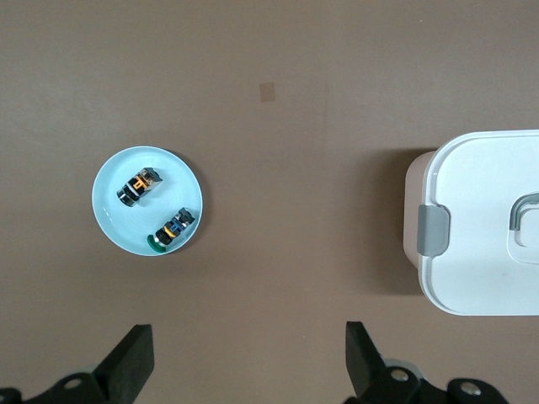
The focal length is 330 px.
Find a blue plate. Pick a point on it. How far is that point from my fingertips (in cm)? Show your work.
Where the fingertips would meet: pixel (251, 328), depth ≈ 16.4 cm
Blue plate: pixel (126, 225), depth ≈ 56.4 cm
Forward = object depth - fingertip depth = 56.4 - 16.4 = 40.0 cm
Right of the fingertips ≈ -24.2 cm
Down from the fingertips ≈ -2.8 cm
Total distance = sqrt(forward^2 + right^2 + down^2) = sqrt(40.0^2 + (-24.2)^2 + (-2.8)^2) = 46.8 cm
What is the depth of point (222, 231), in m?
0.566
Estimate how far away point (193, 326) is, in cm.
59.3
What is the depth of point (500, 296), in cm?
41.1
